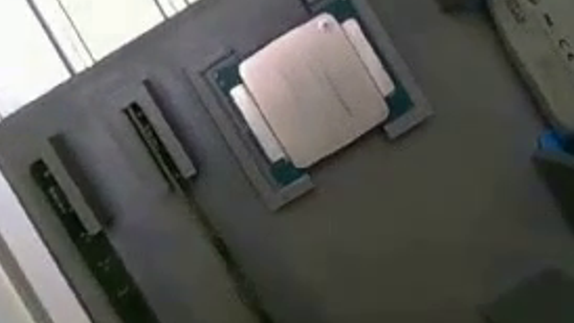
Measure the width of the square silver processor chip at (x=321, y=84) from the image. I need it in millimeters.
Answer:
48
the depth at the square silver processor chip at (x=321, y=84)? I need it in millimeters.
Answer:
276
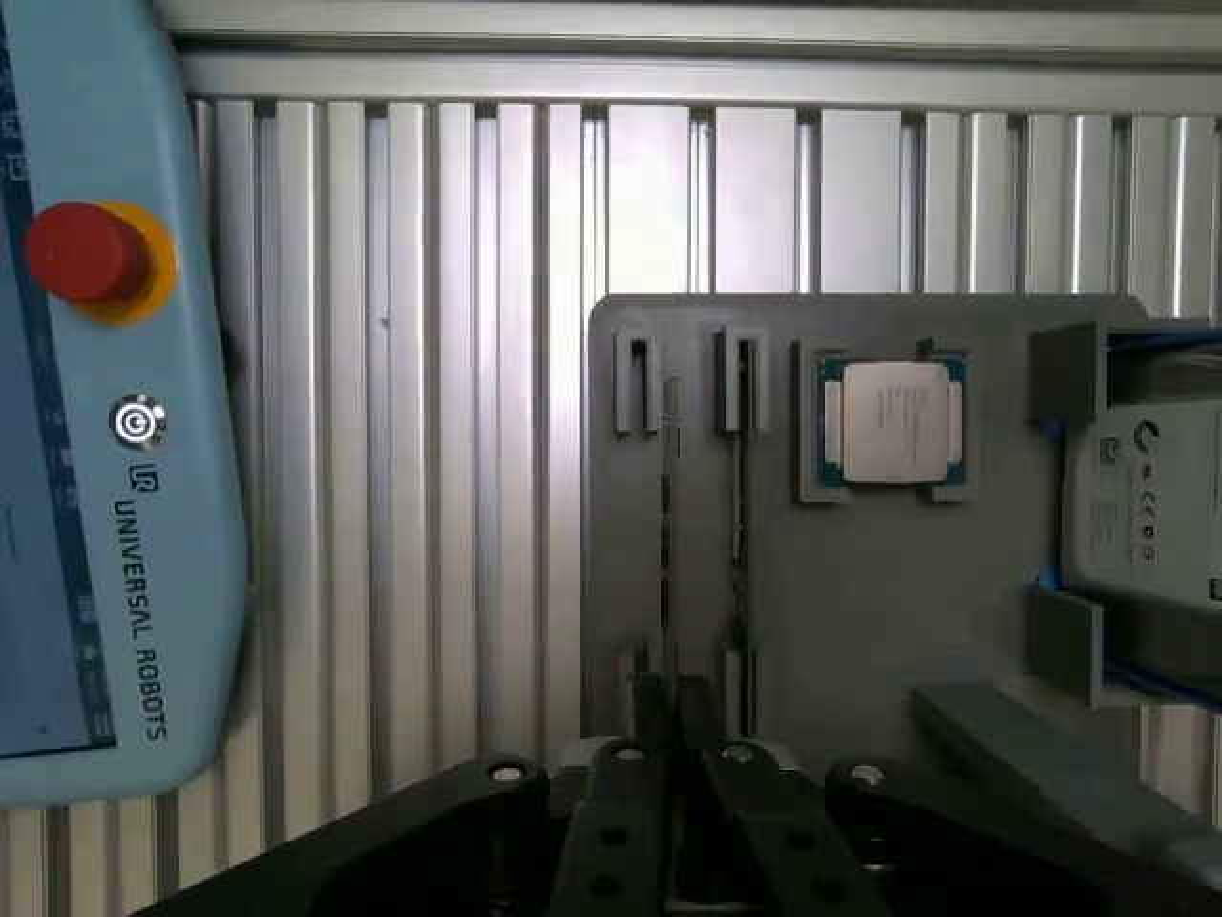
Measure the width of the square silver processor at (x=892, y=415) from the image. I need it in millimeters.
Answer:
50
the depth at the square silver processor at (x=892, y=415)? I need it in millimeters.
Answer:
261
